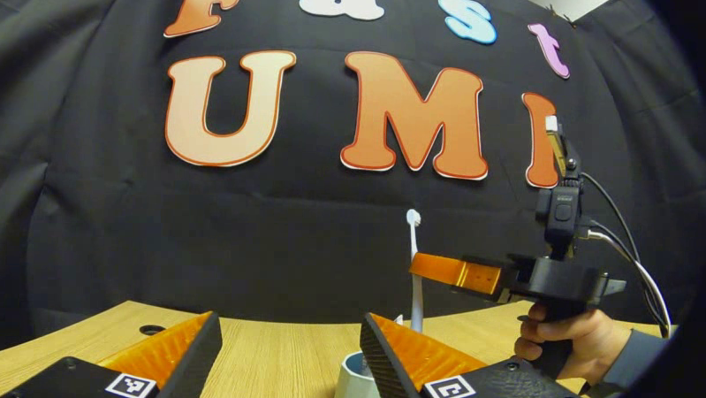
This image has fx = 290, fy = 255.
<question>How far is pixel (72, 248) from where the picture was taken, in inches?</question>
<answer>16.3 inches</answer>
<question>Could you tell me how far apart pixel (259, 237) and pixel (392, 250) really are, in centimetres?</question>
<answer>30.0 centimetres</answer>
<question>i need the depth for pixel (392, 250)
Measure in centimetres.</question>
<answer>63.3 centimetres</answer>
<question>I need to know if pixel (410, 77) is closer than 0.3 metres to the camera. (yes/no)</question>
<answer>no</answer>
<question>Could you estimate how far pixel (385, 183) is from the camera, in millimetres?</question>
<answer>632 millimetres</answer>
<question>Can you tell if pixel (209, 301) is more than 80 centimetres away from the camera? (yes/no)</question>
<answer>no</answer>
